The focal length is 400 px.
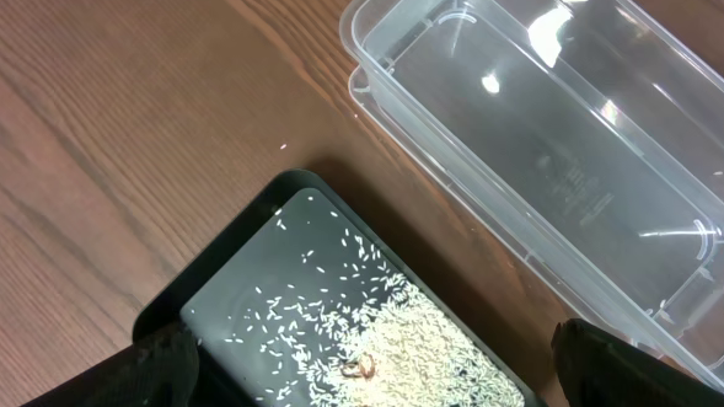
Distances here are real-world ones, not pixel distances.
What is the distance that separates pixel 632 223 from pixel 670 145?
0.072m

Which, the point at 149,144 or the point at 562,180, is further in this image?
the point at 149,144

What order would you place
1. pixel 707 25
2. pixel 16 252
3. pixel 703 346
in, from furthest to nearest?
pixel 16 252, pixel 707 25, pixel 703 346

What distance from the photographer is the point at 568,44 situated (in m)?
0.330

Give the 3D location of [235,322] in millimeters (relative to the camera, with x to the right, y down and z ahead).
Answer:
(-104, 98, 330)

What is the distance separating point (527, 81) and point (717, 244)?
0.198 metres

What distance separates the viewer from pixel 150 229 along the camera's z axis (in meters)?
0.346

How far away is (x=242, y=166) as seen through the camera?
0.344 meters

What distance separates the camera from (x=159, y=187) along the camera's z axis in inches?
13.73

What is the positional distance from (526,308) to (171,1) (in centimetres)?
40.7

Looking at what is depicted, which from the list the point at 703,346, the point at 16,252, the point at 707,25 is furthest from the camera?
the point at 16,252

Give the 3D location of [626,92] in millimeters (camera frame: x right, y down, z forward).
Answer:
(220, -92, 323)

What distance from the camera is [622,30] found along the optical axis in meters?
0.327

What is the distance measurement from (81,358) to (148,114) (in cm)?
21.6

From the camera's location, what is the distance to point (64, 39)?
14.44 inches

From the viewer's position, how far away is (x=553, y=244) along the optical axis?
0.259 metres

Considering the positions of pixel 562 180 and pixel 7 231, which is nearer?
pixel 562 180

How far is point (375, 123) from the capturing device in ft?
1.106

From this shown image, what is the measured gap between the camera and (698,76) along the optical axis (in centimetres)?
32.3

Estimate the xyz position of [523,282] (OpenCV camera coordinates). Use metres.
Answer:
(0.130, 0.064, 0.319)

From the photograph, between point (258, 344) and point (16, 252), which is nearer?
point (258, 344)

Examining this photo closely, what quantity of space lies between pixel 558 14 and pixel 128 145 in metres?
0.390

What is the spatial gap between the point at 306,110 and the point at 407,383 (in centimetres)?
23.9
